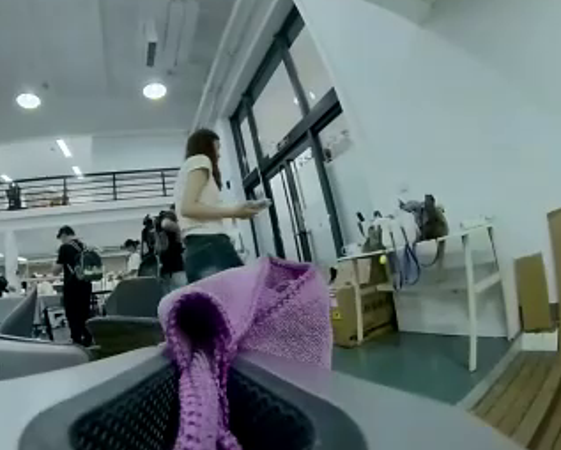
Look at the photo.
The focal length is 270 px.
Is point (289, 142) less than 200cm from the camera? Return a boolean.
false

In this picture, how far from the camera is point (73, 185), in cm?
Roughly 470.9cm.

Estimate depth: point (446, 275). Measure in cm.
About 176.0cm.

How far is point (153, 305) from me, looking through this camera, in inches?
Roughly 61.0in.

